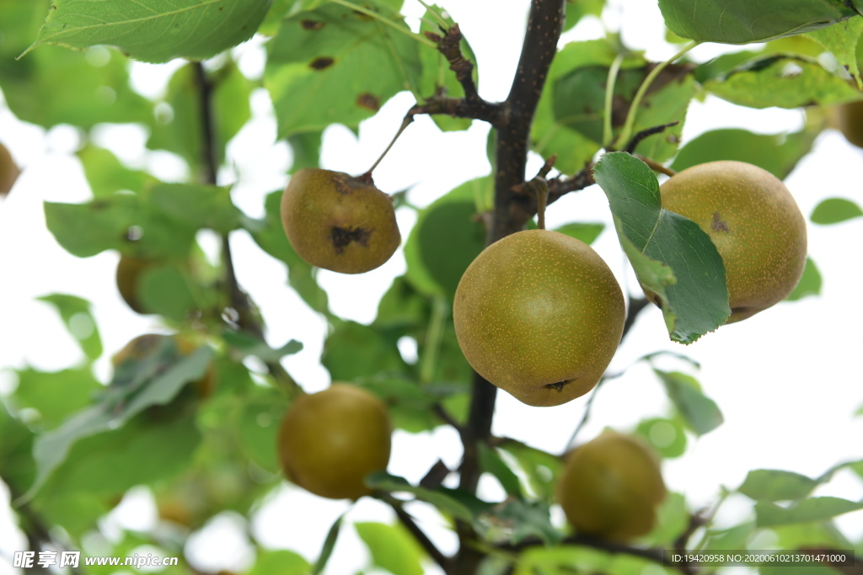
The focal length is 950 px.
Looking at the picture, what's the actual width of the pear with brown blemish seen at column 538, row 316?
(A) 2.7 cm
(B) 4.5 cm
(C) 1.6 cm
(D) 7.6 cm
(D)
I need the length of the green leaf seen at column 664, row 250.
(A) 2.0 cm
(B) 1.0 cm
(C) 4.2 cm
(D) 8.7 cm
(D)
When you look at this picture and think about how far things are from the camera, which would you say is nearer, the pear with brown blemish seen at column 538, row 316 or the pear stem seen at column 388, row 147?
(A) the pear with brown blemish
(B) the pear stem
(A)
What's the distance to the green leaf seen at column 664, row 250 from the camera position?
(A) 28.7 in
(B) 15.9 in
(B)
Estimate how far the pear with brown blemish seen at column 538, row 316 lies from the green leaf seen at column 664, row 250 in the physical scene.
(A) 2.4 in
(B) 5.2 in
(A)
